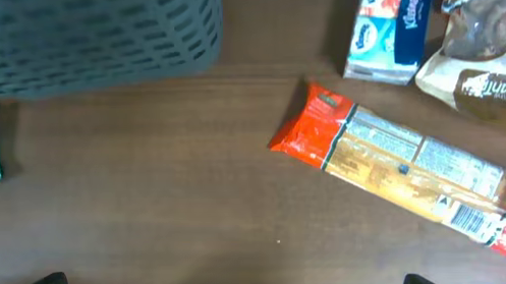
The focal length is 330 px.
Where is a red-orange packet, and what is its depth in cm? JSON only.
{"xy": [468, 194], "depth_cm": 33.0}
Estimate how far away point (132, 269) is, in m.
0.415
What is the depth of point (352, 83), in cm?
40.4
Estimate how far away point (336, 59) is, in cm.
41.3
